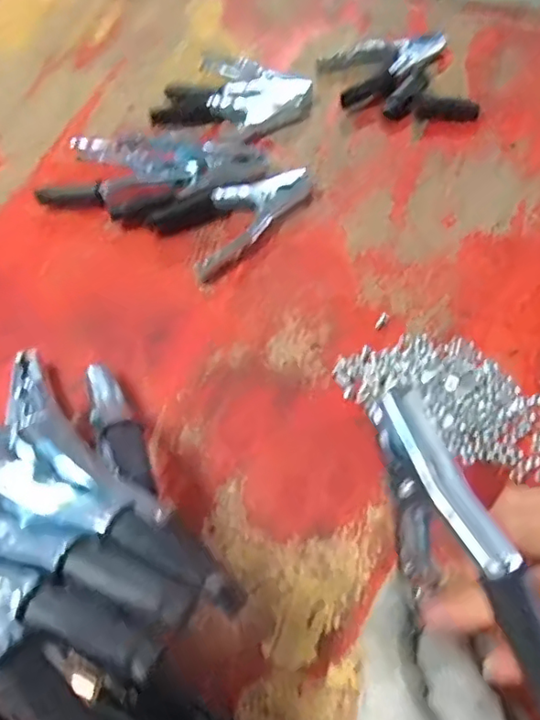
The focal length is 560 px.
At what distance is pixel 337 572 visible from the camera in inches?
14.05

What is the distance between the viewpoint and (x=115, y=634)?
229mm

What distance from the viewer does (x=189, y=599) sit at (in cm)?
23.9

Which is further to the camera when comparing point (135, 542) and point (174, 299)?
point (174, 299)

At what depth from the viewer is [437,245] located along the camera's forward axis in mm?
481

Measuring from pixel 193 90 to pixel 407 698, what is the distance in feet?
1.808

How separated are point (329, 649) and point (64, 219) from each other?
41.3 centimetres

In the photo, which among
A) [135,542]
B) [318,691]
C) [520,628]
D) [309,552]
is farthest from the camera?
[309,552]

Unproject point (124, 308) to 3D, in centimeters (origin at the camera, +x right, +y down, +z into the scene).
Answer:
(-12.2, -4.3, 46.9)

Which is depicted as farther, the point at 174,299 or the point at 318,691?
the point at 174,299

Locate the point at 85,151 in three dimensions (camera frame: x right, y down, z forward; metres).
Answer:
(-0.182, -0.206, 0.556)

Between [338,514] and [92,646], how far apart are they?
0.188 metres

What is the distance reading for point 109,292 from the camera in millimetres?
478

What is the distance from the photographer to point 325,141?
55.5 centimetres

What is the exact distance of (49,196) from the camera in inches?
20.32

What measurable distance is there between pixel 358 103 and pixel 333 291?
228 mm

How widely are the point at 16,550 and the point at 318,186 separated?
0.401 m

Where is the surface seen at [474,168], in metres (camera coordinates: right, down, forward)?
(0.191, -0.179, 0.525)

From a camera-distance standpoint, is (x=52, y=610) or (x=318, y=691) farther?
(x=318, y=691)

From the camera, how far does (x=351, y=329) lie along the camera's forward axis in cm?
44.0

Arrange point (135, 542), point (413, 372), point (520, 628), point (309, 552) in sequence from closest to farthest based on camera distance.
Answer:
1. point (520, 628)
2. point (135, 542)
3. point (309, 552)
4. point (413, 372)

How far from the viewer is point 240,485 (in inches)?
15.18

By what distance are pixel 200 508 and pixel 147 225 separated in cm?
25.5
